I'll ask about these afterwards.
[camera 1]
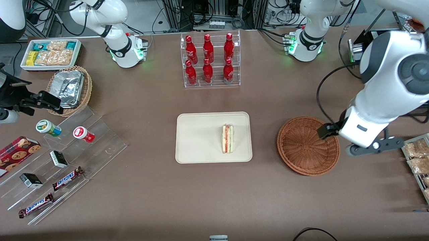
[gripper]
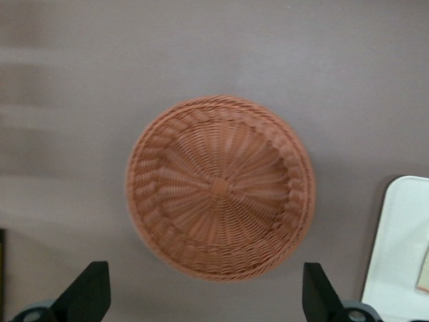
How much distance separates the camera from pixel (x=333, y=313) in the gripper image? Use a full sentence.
Measured from the camera, pixel (x=333, y=313) in the gripper image is 10.9cm away.
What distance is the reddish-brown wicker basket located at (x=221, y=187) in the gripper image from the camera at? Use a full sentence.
The camera depth at the reddish-brown wicker basket located at (x=221, y=187) in the gripper image is 54.4cm.
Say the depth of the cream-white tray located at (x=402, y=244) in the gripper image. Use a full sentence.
The cream-white tray located at (x=402, y=244) in the gripper image lies at roughly 52.5cm from the camera.
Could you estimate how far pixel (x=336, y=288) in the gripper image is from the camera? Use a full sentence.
The photo places pixel (x=336, y=288) in the gripper image at a depth of 55.7cm.
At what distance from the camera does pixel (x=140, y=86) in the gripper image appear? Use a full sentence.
The photo places pixel (x=140, y=86) in the gripper image at a depth of 55.6cm.
